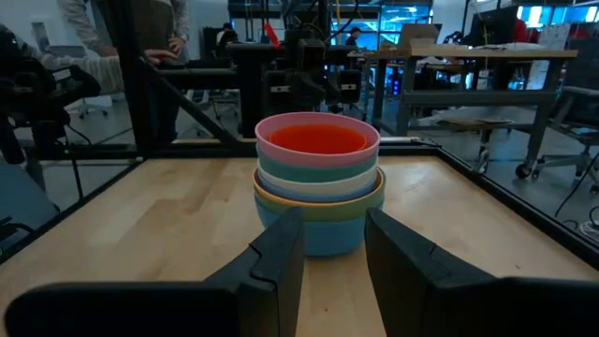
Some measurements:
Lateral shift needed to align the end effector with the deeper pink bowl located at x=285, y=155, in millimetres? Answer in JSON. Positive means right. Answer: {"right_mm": -28}
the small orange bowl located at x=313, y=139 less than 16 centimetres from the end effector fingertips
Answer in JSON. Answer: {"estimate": false}
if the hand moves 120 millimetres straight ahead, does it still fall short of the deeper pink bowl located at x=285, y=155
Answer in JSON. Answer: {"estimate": true}
